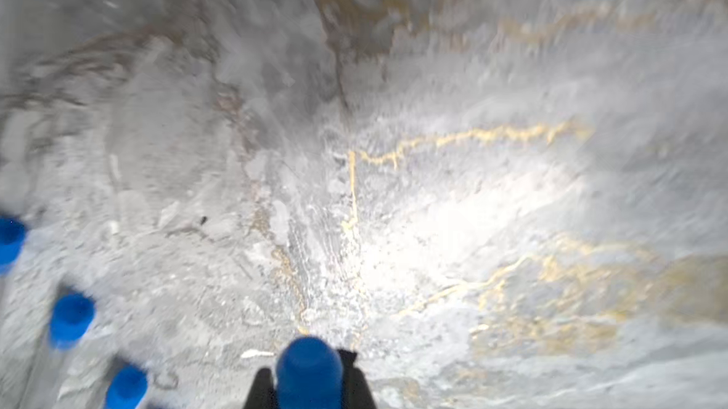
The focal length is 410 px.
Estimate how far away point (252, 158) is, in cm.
15.1
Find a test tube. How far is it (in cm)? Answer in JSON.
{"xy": [70, 321], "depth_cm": 18.0}
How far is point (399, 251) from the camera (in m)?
0.154
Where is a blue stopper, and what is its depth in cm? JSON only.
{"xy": [309, 370], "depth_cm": 8.3}
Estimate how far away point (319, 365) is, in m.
0.084
